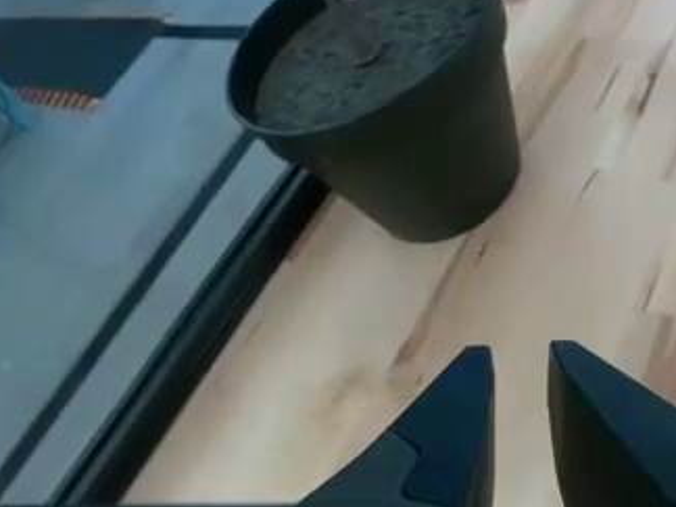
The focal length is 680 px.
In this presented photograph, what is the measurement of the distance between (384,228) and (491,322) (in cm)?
7.5

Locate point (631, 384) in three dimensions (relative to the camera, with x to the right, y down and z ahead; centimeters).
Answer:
(3.8, 1.7, 8.2)

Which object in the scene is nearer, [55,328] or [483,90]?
[483,90]

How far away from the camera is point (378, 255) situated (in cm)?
33.8

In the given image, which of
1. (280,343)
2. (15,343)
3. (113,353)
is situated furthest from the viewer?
(15,343)

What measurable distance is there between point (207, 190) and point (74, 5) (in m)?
1.951

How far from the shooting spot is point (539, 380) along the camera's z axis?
256 millimetres

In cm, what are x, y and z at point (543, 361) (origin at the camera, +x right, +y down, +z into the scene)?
(8.2, 4.3, 25.9)

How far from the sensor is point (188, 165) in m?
2.083

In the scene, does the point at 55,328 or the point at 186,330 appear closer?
the point at 186,330

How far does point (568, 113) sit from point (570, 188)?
0.163 feet

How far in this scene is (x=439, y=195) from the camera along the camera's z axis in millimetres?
291

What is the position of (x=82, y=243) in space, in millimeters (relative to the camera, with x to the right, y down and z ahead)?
(-731, -30, 2124)

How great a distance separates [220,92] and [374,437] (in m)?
2.097

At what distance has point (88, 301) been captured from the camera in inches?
75.64

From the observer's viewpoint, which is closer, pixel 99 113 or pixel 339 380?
pixel 339 380

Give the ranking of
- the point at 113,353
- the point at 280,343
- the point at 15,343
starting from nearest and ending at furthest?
1. the point at 280,343
2. the point at 113,353
3. the point at 15,343

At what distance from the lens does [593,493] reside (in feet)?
0.252

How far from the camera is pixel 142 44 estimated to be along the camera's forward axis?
9.056 ft

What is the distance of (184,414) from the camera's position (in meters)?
0.341

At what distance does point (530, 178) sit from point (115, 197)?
2.019 metres

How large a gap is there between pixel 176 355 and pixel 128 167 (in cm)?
202.2

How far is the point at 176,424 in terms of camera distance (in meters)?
0.341
